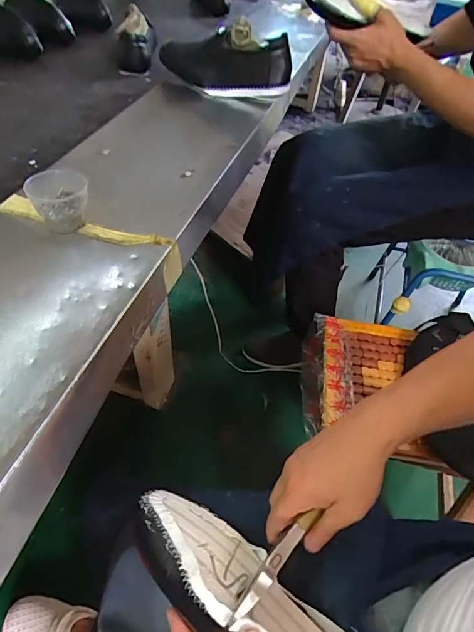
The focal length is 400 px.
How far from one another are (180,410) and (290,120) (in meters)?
1.626

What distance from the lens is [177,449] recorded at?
3.335 feet

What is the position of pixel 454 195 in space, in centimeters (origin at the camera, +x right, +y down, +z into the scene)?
(39.2, -21.7, 72.4)

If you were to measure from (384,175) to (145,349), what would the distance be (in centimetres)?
59.0

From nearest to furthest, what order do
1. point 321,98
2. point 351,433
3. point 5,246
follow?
point 351,433
point 5,246
point 321,98

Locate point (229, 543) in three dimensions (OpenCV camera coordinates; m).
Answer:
(-0.007, 0.214, 0.377)

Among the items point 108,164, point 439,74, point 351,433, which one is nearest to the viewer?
point 351,433

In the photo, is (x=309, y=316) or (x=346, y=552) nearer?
(x=346, y=552)

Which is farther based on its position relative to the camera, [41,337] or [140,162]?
[140,162]

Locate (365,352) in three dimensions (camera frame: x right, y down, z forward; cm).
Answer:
(21.4, 6.0, 66.9)

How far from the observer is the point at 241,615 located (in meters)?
0.311

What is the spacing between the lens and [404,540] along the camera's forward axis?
16.07 inches

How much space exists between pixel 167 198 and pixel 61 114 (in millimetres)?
371

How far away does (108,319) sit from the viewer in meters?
0.383

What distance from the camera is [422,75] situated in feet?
2.313

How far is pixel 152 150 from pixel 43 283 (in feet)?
0.910

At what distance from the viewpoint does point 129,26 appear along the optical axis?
84.6 cm

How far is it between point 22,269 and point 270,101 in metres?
0.542

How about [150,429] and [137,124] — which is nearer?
[137,124]

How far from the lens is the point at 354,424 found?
365 mm

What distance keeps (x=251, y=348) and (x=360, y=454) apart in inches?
31.02

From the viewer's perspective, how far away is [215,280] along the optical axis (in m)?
1.337

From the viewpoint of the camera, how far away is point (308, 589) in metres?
0.366
